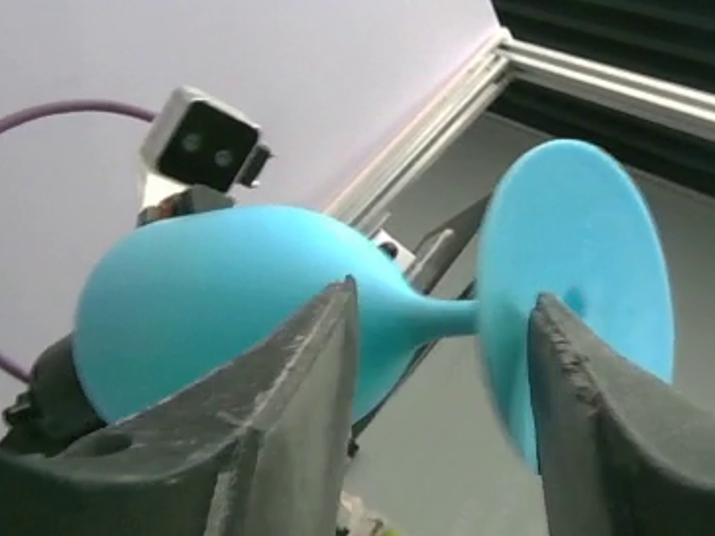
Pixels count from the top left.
Query: distance from camera to the surface at (x=384, y=132)?
A. 1846 mm
B. 3887 mm
C. 876 mm
D. 416 mm
Result: C
Query: Depth comparison between the surface at (x=566, y=205) and the surface at (x=696, y=254): which is farther?
A. the surface at (x=696, y=254)
B. the surface at (x=566, y=205)
Result: A
Query: What's the as-the-crow-flies distance from the surface at (x=366, y=116) to the surface at (x=148, y=515)?
A. 1879 mm
B. 1242 mm
C. 821 mm
Result: C
Query: The surface at (x=366, y=116) nearer to the lens than the surface at (x=34, y=161)?
A. Yes
B. No
Result: B
